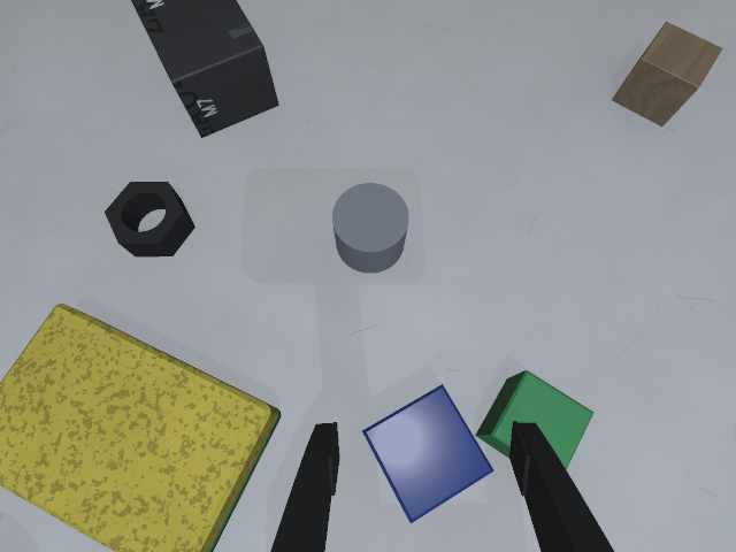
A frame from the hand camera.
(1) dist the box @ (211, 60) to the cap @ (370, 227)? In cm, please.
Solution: About 10.9 centimetres apart.
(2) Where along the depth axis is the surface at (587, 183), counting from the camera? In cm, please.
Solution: Approximately 24.3 centimetres.
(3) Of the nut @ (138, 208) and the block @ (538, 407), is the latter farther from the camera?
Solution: no
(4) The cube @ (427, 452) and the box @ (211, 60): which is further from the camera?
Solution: It would be the box.
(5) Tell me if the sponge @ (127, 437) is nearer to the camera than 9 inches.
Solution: yes
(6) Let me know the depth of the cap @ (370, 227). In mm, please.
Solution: The camera is 204 millimetres from the cap @ (370, 227).
